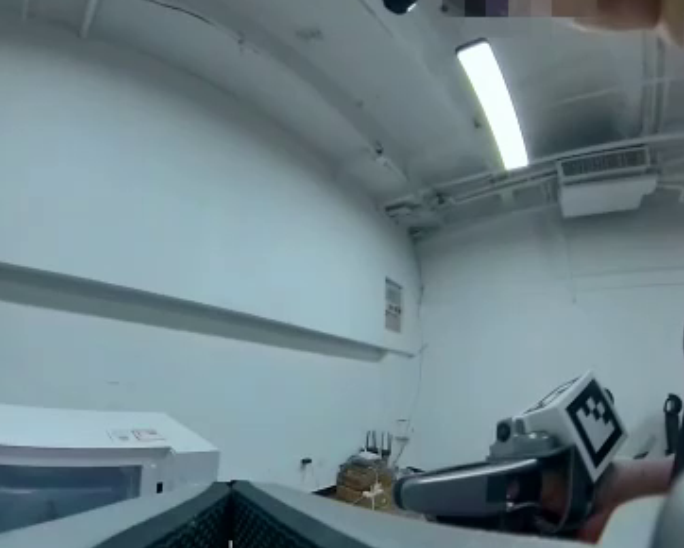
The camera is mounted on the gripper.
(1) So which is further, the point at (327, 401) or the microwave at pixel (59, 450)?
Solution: the point at (327, 401)
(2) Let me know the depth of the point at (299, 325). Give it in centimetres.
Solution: 203.1 cm
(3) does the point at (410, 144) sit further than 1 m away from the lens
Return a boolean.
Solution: true
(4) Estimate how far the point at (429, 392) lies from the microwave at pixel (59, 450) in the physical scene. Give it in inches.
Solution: 144.2 in
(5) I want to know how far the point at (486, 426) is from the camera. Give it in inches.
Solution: 113.6 in
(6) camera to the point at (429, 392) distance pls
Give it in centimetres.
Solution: 336.3 cm
